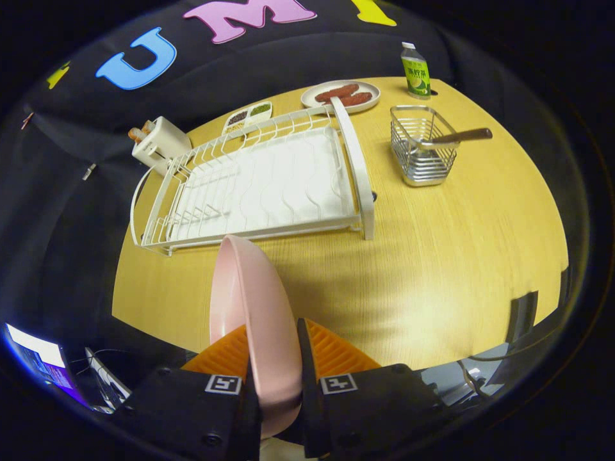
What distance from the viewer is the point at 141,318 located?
1.120 feet

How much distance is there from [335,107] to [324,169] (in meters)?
0.133

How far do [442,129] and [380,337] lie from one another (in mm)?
450

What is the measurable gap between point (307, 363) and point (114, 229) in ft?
3.548

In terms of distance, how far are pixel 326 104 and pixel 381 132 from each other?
0.192 metres

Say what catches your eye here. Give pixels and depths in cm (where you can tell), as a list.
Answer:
- green bottle (416, 72)
- small divided dish (249, 116): 51.2 cm
- wire basket (423, 153)
- empty dish rack (253, 186): 37.8 cm
- spoon (455, 136)
- pink plate (253, 307): 9.1 cm

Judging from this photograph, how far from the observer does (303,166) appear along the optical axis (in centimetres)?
36.2

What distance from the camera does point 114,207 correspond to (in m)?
0.674

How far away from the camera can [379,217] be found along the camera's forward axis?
0.285 meters

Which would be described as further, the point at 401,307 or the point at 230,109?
the point at 230,109

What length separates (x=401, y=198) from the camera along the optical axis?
11.26 inches

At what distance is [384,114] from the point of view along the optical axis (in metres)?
0.380

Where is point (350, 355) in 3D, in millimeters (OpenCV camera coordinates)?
(24, 70, 85)

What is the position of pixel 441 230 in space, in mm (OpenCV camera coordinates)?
(186, -3, 248)

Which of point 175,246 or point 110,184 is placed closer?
point 175,246

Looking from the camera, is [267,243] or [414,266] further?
[267,243]

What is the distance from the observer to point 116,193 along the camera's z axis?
0.683 metres

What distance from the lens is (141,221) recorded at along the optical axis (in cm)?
48.3
